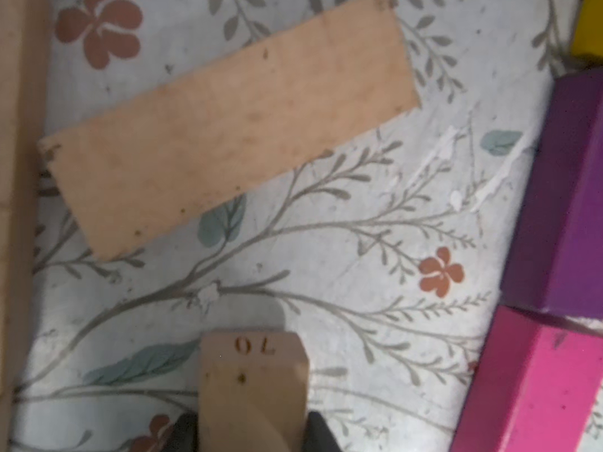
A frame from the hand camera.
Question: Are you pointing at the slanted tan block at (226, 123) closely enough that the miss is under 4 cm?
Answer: no

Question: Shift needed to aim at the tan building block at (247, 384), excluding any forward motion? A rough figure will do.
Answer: 0 cm right and 2 cm up

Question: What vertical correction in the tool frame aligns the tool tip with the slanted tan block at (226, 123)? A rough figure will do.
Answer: 7 cm up

